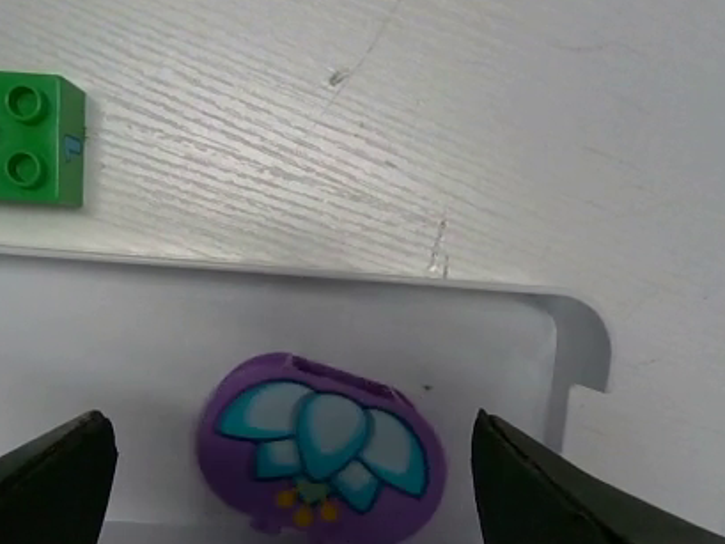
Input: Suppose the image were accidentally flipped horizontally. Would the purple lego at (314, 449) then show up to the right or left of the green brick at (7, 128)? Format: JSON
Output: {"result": "left"}
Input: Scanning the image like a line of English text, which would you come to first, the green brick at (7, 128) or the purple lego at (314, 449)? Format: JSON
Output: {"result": "the green brick"}
